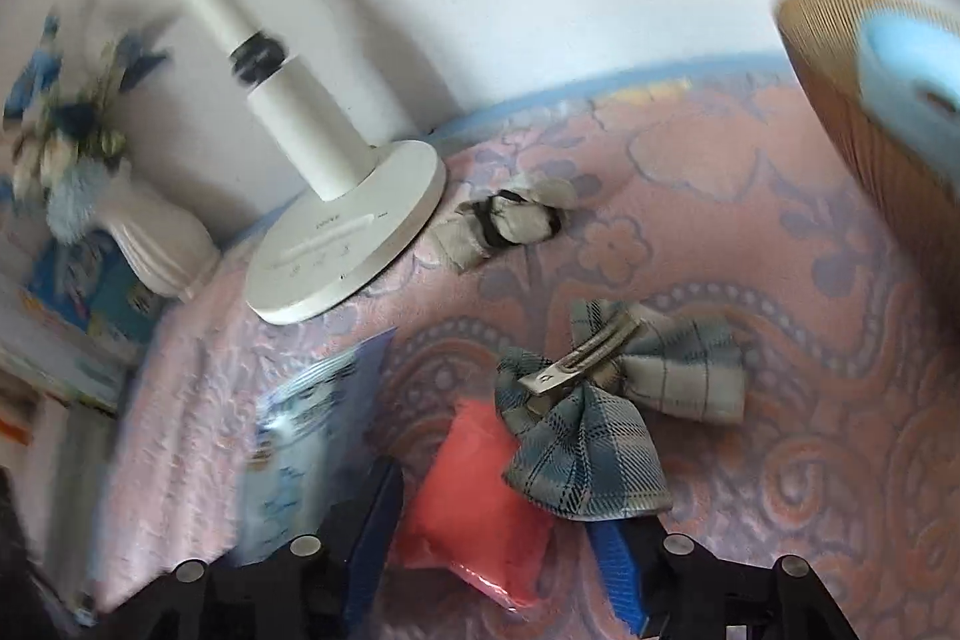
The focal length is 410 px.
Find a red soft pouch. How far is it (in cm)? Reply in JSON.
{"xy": [473, 515], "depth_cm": 9.8}
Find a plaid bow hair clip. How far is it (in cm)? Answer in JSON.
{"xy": [586, 421], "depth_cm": 10.2}
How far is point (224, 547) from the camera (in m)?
0.170
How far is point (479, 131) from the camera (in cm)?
25.1
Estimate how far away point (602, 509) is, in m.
0.086
